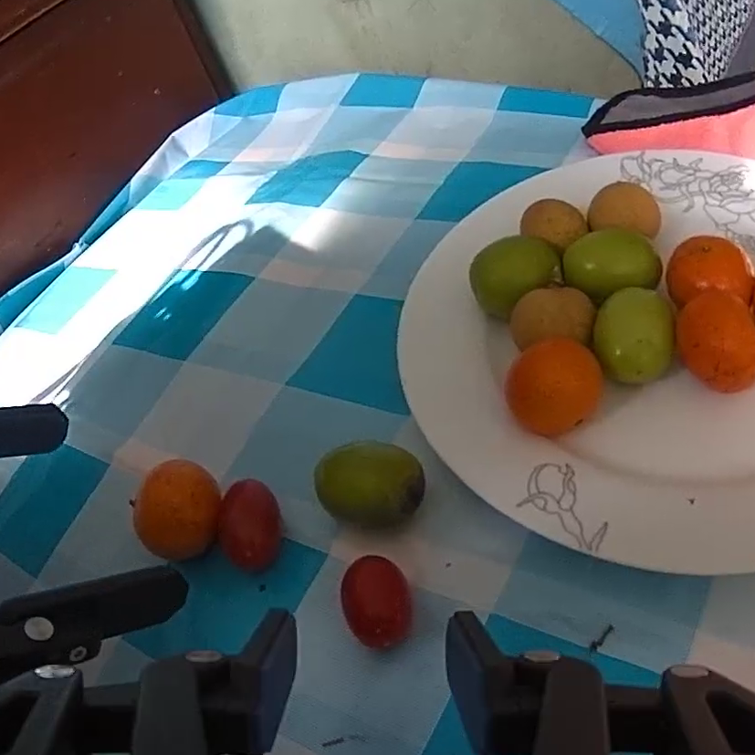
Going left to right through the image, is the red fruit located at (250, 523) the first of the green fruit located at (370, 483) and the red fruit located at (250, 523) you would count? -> yes
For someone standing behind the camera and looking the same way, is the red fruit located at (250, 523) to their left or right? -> left
